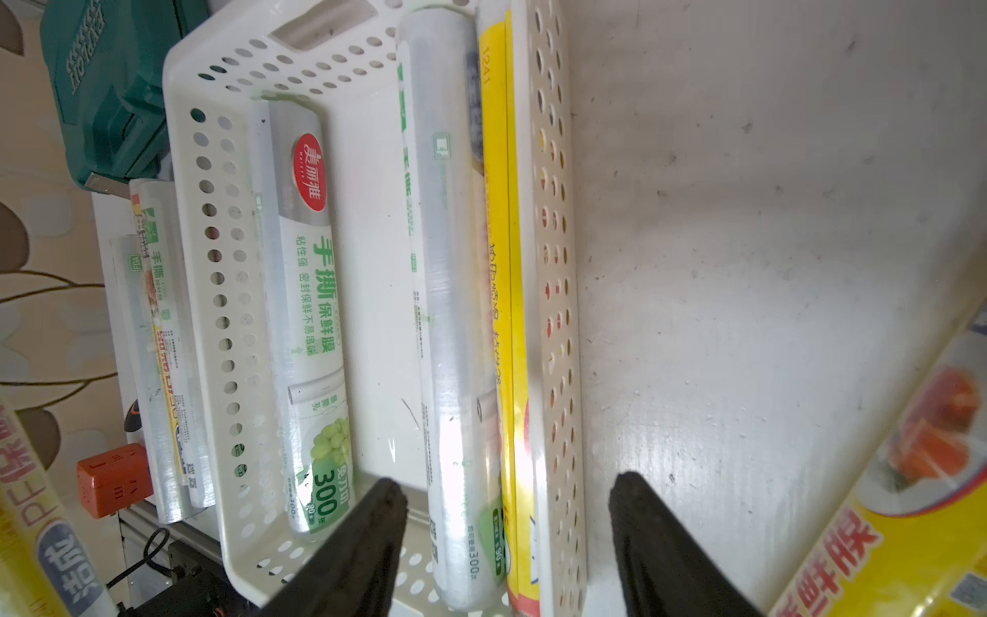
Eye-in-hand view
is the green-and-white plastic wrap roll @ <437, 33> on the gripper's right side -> No
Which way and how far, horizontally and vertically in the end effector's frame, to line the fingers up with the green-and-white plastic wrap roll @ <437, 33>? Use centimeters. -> Left by 3.1cm, up by 12.3cm
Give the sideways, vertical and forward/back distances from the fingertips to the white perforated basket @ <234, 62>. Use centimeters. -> Left by 16.7cm, up by 11.7cm, forward by 19.3cm
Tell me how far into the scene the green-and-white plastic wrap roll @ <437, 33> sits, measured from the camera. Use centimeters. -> 17.0cm
